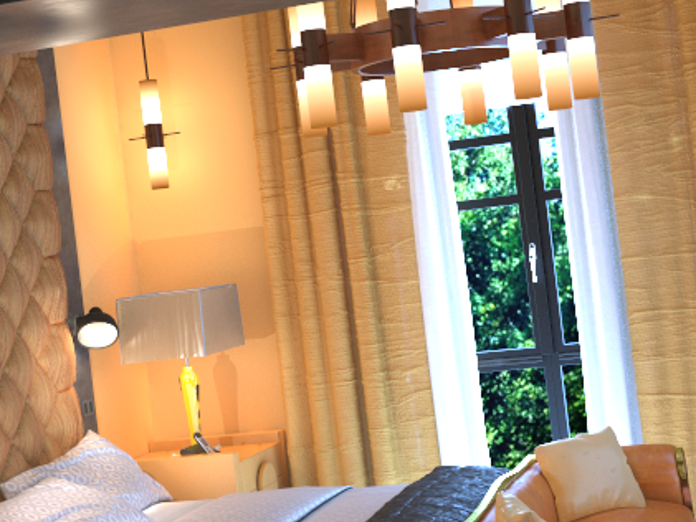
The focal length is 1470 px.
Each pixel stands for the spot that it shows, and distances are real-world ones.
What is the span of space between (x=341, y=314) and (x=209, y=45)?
4.98ft

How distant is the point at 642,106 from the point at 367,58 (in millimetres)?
2095

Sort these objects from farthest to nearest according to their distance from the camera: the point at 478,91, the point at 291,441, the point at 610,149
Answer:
the point at 291,441 → the point at 610,149 → the point at 478,91

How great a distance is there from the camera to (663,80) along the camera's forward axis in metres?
6.49

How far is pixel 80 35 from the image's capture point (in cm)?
332

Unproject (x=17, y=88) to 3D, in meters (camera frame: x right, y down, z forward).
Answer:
(-1.42, -0.74, 6.30)

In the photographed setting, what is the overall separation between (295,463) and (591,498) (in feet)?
5.90

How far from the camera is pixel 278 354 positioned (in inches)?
276

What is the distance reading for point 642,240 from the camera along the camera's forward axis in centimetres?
654

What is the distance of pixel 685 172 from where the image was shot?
21.3 feet

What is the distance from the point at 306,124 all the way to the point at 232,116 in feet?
7.19

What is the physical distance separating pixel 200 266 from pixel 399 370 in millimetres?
1167

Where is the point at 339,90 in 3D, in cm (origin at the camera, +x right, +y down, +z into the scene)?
(-4, -80, 686)

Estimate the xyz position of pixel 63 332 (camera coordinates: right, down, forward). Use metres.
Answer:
(-1.25, 0.31, 6.45)

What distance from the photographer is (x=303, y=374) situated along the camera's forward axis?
23.1 feet

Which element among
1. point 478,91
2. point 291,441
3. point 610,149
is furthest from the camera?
point 291,441

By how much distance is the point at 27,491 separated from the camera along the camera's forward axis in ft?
18.9

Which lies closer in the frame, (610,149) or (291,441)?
(610,149)

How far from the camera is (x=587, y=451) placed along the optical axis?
18.9ft

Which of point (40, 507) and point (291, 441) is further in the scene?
point (291, 441)

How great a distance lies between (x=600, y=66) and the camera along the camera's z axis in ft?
21.5

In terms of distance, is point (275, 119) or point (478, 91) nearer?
point (478, 91)

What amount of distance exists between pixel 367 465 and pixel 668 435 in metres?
1.42
